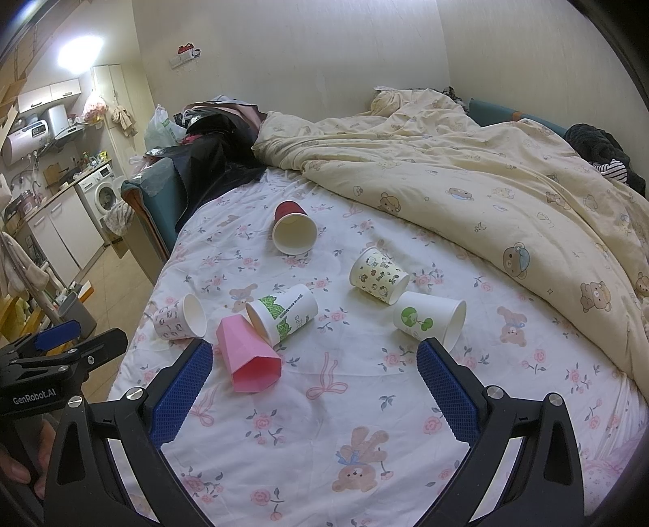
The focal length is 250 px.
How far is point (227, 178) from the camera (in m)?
0.914
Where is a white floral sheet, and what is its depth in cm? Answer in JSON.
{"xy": [273, 454], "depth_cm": 21.8}
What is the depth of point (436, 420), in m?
0.214
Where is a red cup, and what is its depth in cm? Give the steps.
Position in the image: (294, 229)
Edges: (274, 225), (317, 231)
Span in pixels = sqrt((317 - 274)^2 + (231 - 225)^2) = 43 px
Physical span ≈ 8.3 cm
Depth = focal length * physical span / span in pixels = 250 * 8.3 / 43 = 48.3 cm
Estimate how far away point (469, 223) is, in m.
0.359
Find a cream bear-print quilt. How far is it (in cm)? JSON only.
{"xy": [508, 191], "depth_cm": 41.4}
